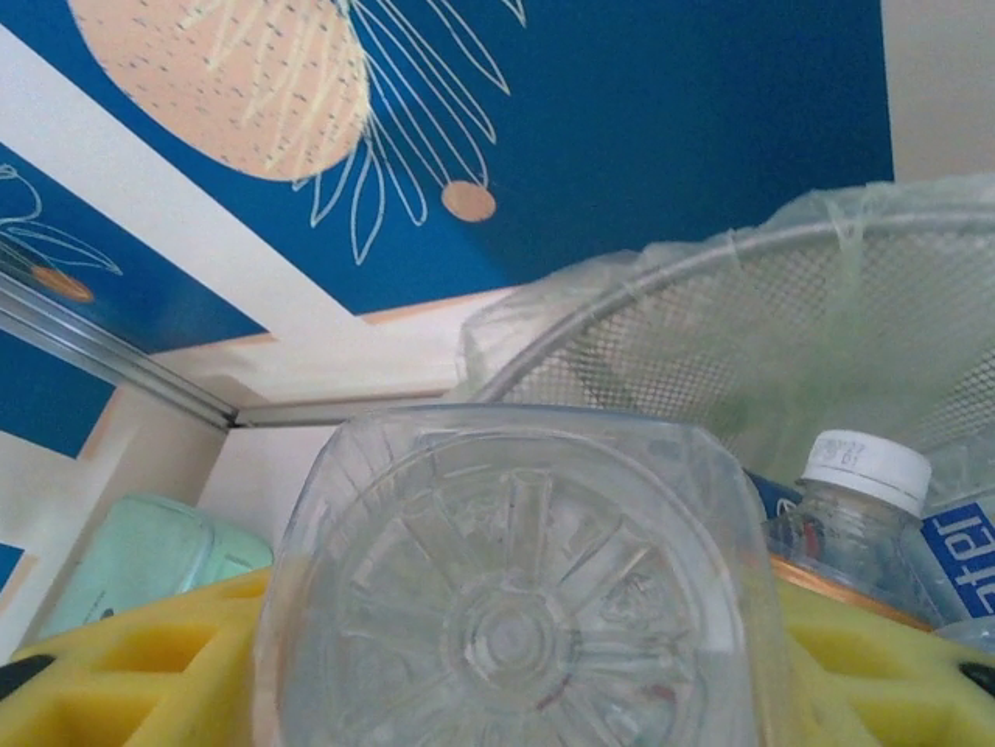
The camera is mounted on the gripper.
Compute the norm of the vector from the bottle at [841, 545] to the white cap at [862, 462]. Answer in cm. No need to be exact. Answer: 2
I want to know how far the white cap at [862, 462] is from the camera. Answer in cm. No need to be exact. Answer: 16
